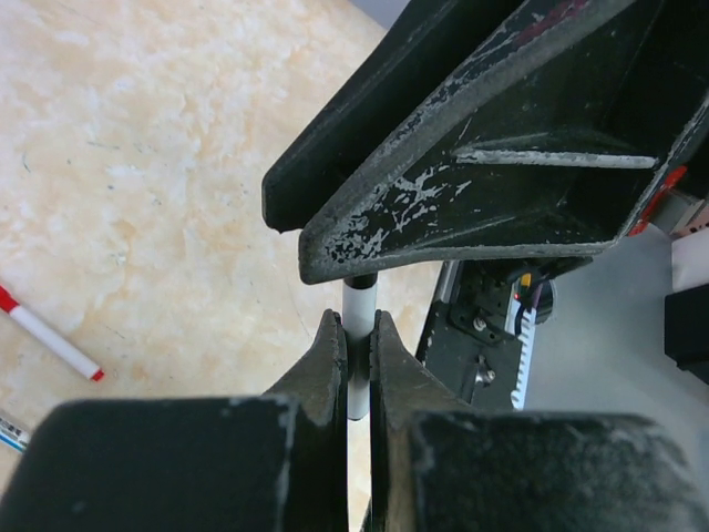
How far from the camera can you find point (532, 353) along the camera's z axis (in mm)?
488

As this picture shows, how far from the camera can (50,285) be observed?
0.994 feet

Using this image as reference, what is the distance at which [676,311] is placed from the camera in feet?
2.007

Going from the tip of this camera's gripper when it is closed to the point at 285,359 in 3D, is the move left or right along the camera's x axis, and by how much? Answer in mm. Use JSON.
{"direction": "left", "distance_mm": 64}

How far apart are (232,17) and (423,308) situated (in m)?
0.375

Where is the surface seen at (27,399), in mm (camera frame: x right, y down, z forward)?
(-214, 86, 275)

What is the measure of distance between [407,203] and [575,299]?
548mm

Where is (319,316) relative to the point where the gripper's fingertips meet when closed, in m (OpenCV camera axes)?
(-0.037, 0.025, 0.240)

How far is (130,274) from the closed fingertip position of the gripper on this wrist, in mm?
253

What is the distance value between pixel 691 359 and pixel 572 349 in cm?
19.4

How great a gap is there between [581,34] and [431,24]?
0.028m

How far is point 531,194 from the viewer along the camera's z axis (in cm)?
10.0

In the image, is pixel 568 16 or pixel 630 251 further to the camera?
pixel 630 251

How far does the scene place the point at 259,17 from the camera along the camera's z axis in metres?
0.485

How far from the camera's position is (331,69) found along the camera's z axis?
0.508m

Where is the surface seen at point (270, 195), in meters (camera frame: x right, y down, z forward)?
(-0.018, -0.015, 0.089)

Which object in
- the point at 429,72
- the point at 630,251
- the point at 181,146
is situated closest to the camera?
the point at 429,72

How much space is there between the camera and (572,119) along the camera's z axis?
0.296ft

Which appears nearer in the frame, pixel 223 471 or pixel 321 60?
pixel 223 471

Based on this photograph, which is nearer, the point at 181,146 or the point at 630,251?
the point at 181,146

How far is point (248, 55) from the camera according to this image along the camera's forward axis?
18.02 inches

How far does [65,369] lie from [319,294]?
199mm

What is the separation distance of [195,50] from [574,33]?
1.474 ft

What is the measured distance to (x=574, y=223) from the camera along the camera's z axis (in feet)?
0.351

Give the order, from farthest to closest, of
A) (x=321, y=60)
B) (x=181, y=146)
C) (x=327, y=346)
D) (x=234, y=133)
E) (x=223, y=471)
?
(x=321, y=60) → (x=234, y=133) → (x=181, y=146) → (x=327, y=346) → (x=223, y=471)

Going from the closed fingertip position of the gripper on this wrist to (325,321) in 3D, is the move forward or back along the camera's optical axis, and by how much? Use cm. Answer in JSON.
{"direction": "back", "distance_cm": 1.8}

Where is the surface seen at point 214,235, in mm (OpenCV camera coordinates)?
(-125, -27, 371)
